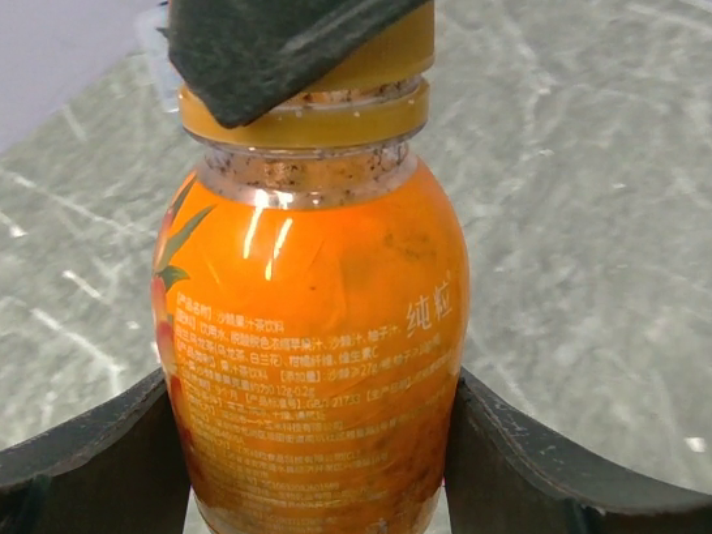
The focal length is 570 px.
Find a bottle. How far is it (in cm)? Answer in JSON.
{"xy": [309, 287], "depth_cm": 8.6}
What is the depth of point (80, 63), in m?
0.561
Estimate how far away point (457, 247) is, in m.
0.101
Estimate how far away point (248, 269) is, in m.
0.086
